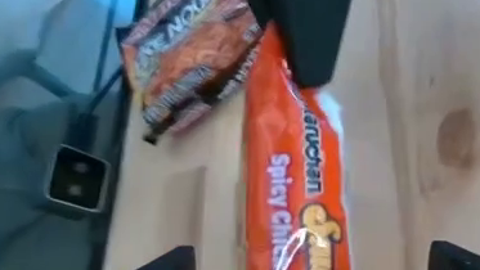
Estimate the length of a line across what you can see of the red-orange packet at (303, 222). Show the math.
Actual size ≈ 2.8 cm
Edge pixels: (245, 226), (347, 220)
Size in the image = sqrt((347 - 245)^2 + (226 - 220)^2) = 102 px
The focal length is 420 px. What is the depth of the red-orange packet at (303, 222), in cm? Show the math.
Distance = focal length * actual size / size in the image = 420 * 2.8 / 102 = 11.5 cm
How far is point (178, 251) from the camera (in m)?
0.097
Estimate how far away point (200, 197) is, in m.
0.275
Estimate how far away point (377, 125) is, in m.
0.218
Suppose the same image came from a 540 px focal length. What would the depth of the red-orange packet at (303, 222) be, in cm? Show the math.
Distance = focal length * actual size / size in the image = 540 * 2.8 / 102 = 14.8 cm
